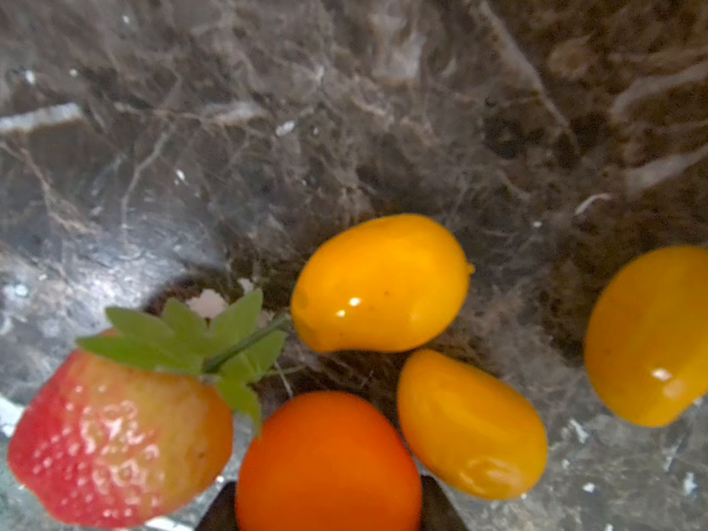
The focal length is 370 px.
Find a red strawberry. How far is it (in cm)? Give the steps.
Pixel: (119, 448)
Opposite edges: (18, 424), (220, 471)
Size in the image = sqrt((220 - 18)^2 + (471 - 424)^2) = 207 px
Real size ≈ 4.2 cm
Depth = focal length * real size / size in the image = 370 * 4.2 / 207 = 7.5 cm
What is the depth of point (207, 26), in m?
0.077
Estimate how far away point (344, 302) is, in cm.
7.4
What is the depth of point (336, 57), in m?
0.079
